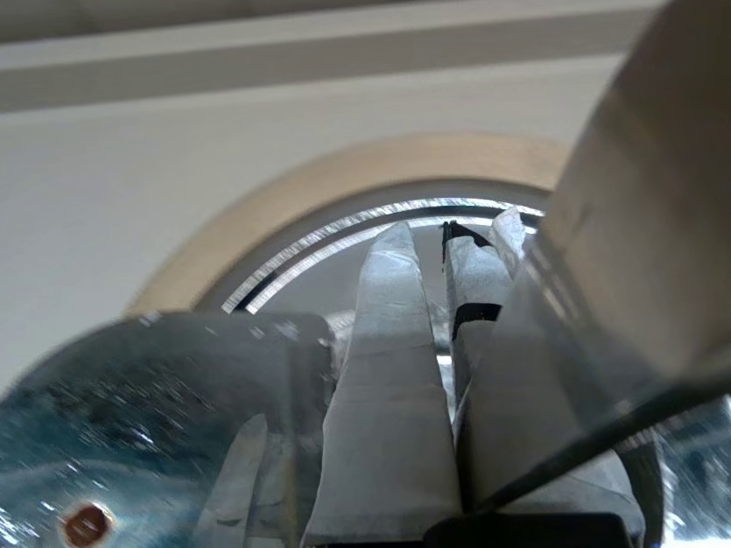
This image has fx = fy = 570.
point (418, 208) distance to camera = 23.2 centimetres
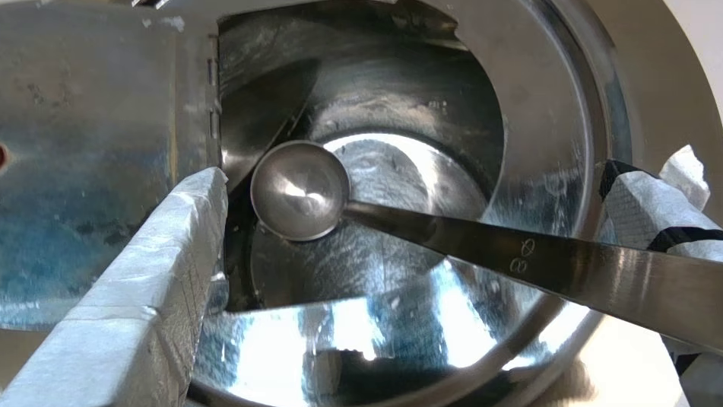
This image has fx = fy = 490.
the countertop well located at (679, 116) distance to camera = 17.4 centimetres
